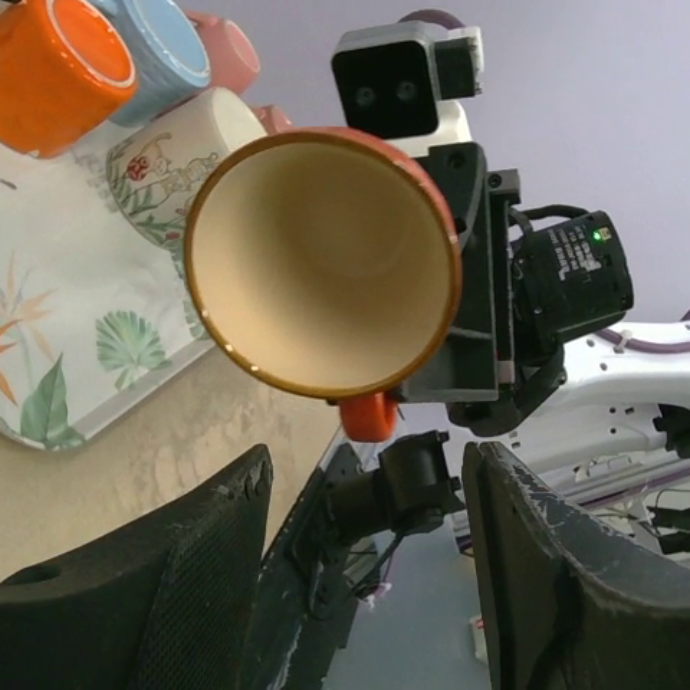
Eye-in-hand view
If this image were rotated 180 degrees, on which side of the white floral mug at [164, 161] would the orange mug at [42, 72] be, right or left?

Right.

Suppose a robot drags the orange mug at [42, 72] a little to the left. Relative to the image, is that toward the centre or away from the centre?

Away from the centre.

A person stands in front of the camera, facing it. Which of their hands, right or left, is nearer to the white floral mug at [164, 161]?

Right.

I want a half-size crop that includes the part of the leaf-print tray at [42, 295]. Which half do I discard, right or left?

Right.

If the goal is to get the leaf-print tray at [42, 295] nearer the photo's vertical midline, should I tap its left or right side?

Left.

